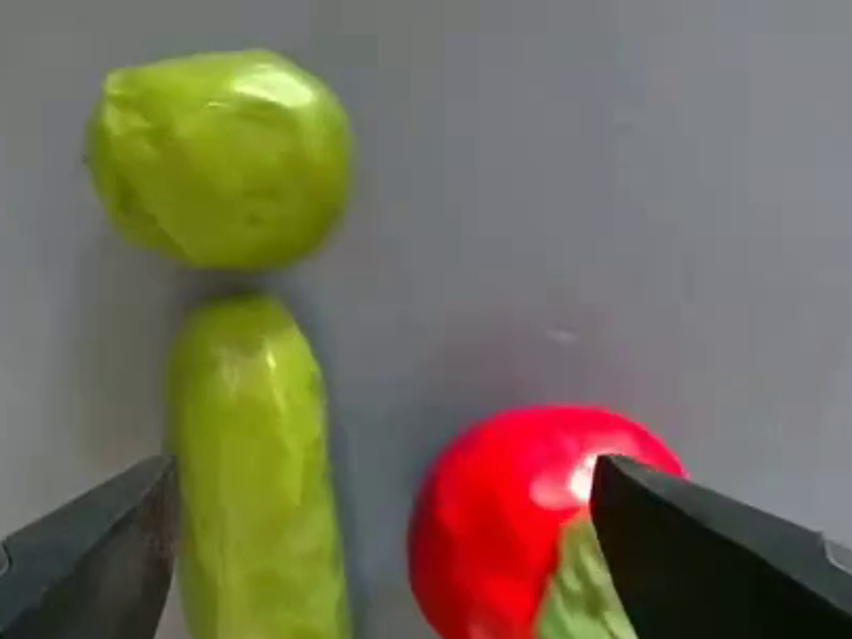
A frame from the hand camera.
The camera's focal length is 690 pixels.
Can the hand, opened 100 mm, get around the lime at (x=222, y=157)?
yep
how far away is the lime at (x=222, y=157) from the cucumber at (x=264, y=526)
Use millimetres. Digits only.
77
distance camera the cucumber at (x=264, y=526)
Use millimetres. Digits only.
151
